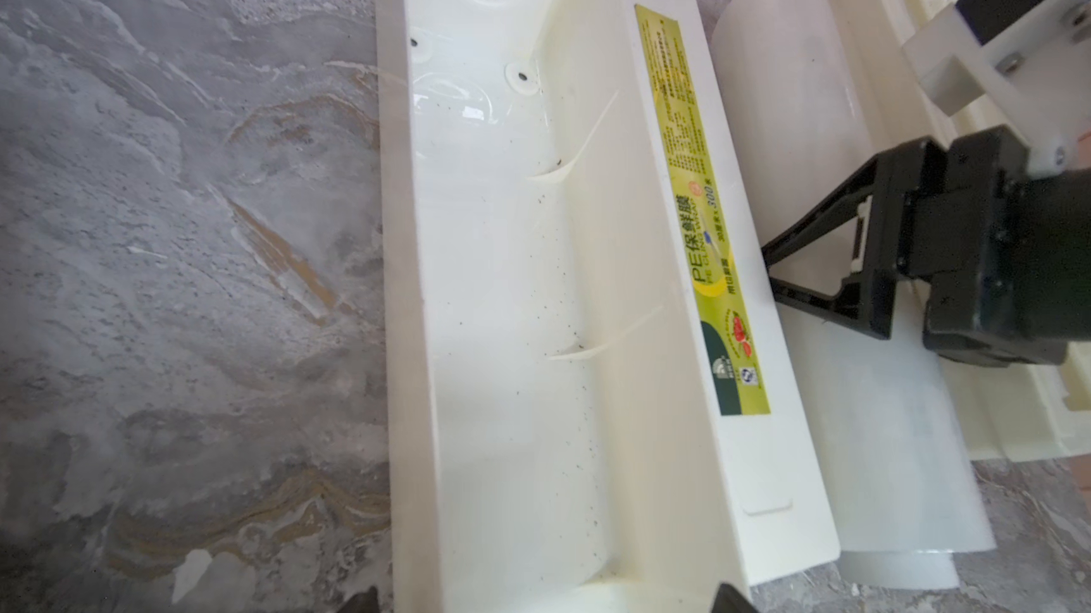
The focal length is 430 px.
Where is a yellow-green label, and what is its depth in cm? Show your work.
Location: (704, 224)
Opposite edges: (651, 11), (746, 414)
Apparent size = √((746 − 651)² + (414 − 11)²) = 414 px
Physical size ≈ 18.7 cm
Distance = focal length × physical size ÷ apparent size = 430 × 18.7 ÷ 414 = 19.4 cm
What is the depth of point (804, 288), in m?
0.20
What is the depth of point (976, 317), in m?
0.14
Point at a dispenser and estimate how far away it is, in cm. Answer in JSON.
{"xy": [511, 402], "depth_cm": 16.7}
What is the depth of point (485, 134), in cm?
19.6
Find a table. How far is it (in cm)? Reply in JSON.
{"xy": [143, 238], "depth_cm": 13.3}
